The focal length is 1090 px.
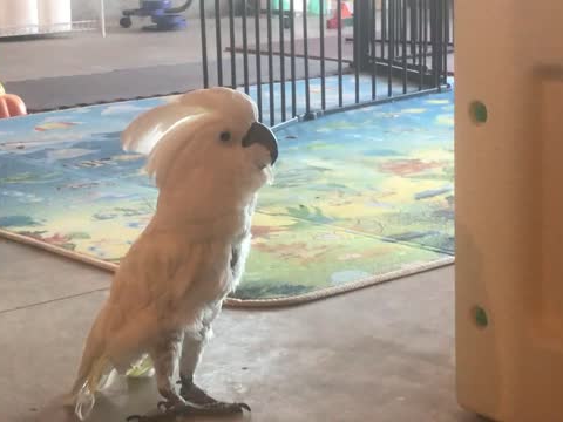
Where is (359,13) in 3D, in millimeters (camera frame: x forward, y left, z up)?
(4759, -342, 867)

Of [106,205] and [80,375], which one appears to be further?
[106,205]

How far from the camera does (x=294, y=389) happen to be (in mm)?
1529

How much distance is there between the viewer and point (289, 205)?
2.60m

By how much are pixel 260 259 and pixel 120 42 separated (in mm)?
4531

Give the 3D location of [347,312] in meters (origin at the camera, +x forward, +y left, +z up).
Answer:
(1.84, -0.11, -0.17)

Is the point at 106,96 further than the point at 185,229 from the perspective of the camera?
Yes

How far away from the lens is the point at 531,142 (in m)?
1.27

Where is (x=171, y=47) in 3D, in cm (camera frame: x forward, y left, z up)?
(614, 62, 92)

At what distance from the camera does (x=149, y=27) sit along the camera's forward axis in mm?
7246

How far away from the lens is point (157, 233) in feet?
4.56

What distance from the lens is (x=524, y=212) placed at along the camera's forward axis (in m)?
1.29

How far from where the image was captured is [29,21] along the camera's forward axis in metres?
6.67

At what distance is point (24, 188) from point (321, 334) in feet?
4.41

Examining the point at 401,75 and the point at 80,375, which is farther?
the point at 401,75

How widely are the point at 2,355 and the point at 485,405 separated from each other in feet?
2.47

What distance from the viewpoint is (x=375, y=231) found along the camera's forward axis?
7.69 ft

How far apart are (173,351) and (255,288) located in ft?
1.86

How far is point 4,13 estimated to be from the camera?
656 centimetres

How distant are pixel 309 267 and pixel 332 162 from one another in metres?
1.08

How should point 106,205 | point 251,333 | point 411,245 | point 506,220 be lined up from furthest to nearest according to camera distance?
point 106,205 → point 411,245 → point 251,333 → point 506,220

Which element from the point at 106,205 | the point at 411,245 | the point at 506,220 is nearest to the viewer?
the point at 506,220

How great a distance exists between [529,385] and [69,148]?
2298 millimetres
